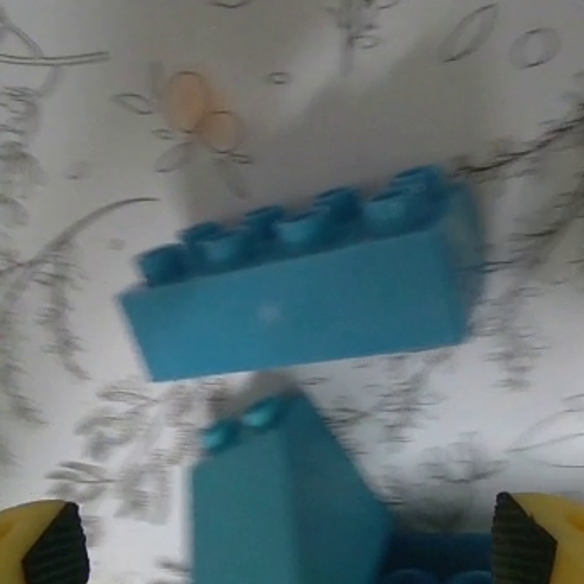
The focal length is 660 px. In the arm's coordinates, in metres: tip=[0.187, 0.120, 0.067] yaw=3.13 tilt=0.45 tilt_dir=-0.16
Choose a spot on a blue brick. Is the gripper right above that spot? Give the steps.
Blue brick: at (348, 277)
Going straight down, the gripper lands at: (398, 351)
Gap right in the image ≈ 0.000 m
Gap up in the image ≈ 0.028 m
Image right, in the arm's axes = (cos(yaw), sin(yaw)) = (cos(3.13), sin(3.13)) = (-1.000, 0.012)
Image up, in the arm's axes = (-sin(yaw), cos(yaw)) = (-0.012, -1.000)
Move = gap right × image right + gap up × image up = 0.000 × (-1.000, 0.012) + 0.028 × (-0.012, -1.000) = (0.000, -0.028) m
Target = tip + move = (0.187, 0.120) + (0.000, -0.028) = (0.187, 0.092) m
Length of the move = √(0.000² + (-0.028)²) = 0.028 m
Lined up (within 0.02 m)? 0.028 ≥ 0.02, so no
